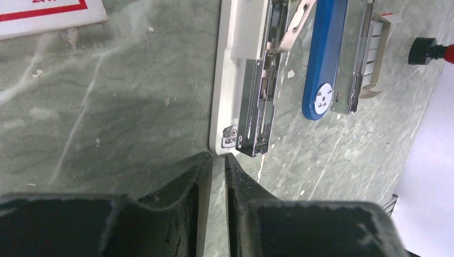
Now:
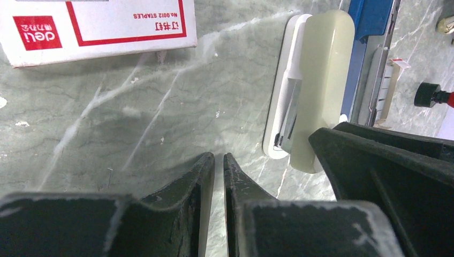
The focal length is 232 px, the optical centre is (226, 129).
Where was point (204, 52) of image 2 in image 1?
[134, 27]
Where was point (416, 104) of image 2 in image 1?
[410, 62]
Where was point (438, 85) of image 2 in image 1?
[434, 39]
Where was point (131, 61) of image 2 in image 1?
[25, 48]
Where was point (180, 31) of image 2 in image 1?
[76, 1]
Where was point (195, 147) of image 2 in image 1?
[145, 143]
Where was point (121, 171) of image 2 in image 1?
[49, 185]
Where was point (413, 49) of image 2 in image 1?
[405, 0]
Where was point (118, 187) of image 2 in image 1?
hidden
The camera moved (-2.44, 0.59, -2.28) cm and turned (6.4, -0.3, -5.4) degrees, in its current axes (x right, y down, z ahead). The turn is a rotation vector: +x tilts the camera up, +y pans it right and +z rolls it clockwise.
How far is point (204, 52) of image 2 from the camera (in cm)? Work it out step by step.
In image 1: (134, 27)
Lens distortion: small
With the camera's turn undone = (134, 27) rotated by (-6.4, 0.3, 5.4) degrees = (148, 49)
Parallax in x = 148 − 204 = -56 px
Pixels from centre = 148 − 226 = -78 px
Depth = (focal length × move right − pixels from centre × move ahead) ÷ parallax = (232 × (-2.44) − (-78) × (-2.28)) ÷ (-56) = (-566.08 − 177.84) ÷ (-56) = -743.92 ÷ (-56) = 13.3 cm
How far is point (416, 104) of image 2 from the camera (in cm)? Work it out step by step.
In image 1: (410, 62)
Lens distortion: small
With the camera's turn undone = (410, 62) rotated by (-6.4, 0.3, 5.4) degrees = (412, 106)
Parallax in x = 412 − 416 = -4 px, too small to triangulate
Estimated depth ≈ 38.9 cm
